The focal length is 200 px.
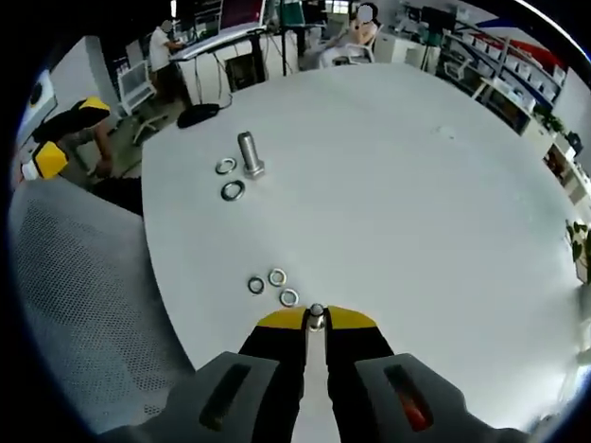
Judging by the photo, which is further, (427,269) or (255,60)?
(255,60)

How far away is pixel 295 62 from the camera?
5.358ft

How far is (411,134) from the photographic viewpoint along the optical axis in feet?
1.026

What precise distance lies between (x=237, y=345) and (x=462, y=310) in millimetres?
250

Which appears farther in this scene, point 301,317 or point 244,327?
point 244,327

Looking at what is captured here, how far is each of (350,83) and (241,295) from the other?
57.0cm

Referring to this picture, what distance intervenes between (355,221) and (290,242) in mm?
78

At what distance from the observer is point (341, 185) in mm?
255

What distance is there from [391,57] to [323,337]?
3509mm

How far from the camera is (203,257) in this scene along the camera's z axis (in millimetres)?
217

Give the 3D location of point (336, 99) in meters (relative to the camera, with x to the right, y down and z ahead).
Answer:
(0.088, -0.278, 0.390)

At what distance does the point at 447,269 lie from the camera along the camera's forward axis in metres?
0.182

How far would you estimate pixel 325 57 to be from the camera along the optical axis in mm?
1492

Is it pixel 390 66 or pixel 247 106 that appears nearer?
pixel 247 106

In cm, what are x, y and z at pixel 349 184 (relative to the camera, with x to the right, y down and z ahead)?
(7.1, -5.0, 25.5)

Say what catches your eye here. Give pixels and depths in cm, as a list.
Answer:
- small washer (316, 314): 11.9 cm
- white table (402, 201): 23.5 cm

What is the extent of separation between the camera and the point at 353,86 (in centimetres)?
43.9

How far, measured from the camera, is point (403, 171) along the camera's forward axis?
0.861 feet
